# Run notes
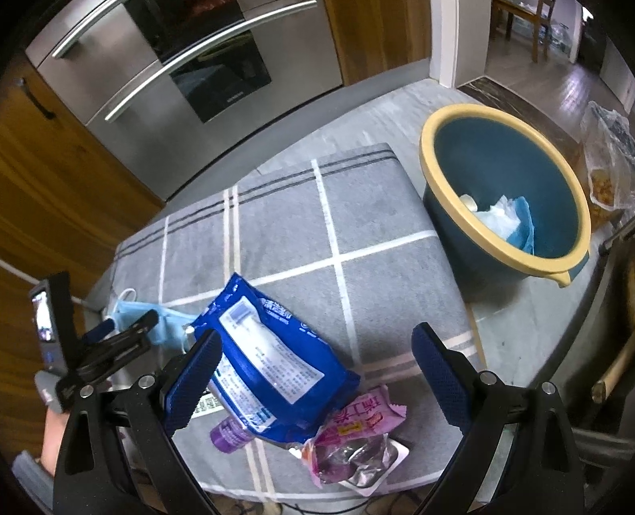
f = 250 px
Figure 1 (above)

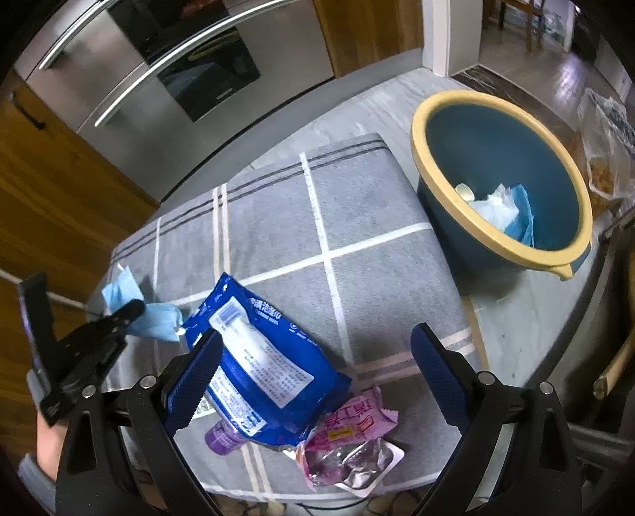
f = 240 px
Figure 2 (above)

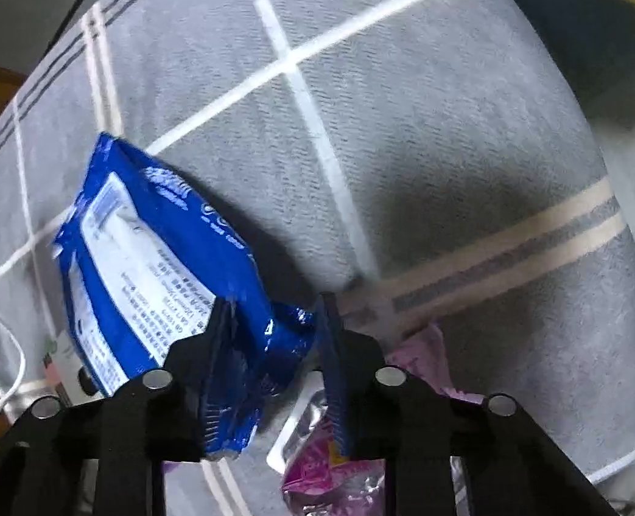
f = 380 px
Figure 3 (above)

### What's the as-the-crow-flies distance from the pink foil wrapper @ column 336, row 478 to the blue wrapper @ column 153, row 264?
10.2 centimeters

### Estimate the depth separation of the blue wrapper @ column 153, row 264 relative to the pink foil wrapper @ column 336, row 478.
3.2 centimeters

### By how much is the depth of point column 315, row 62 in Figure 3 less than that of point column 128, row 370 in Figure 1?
10.1 centimeters

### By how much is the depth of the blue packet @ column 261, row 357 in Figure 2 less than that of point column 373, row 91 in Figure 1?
48.1 centimeters

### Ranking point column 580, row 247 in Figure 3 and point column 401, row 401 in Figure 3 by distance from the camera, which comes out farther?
Point column 580, row 247 in Figure 3

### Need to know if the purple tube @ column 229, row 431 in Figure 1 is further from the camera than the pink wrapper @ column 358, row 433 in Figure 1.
Yes

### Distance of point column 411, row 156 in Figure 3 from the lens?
14.3 centimeters

